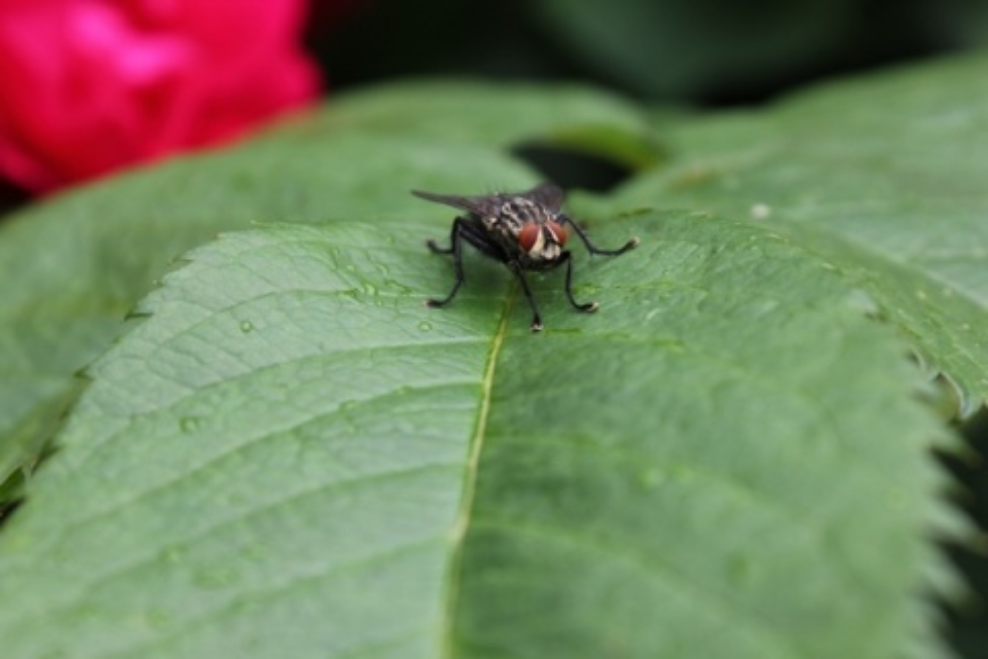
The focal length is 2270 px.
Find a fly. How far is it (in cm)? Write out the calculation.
Position in the image: (515, 237)
Edge pixels: (412, 192), (637, 246)
Apparent span = √((637 - 412)² + (246 - 192)²) = 231 px
Physical span ≈ 1.3 cm
Depth = focal length × physical span / apparent span = 2270 × 1.3 / 231 = 12.8 cm
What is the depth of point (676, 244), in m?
0.118
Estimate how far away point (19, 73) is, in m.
0.149
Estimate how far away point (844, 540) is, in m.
0.094
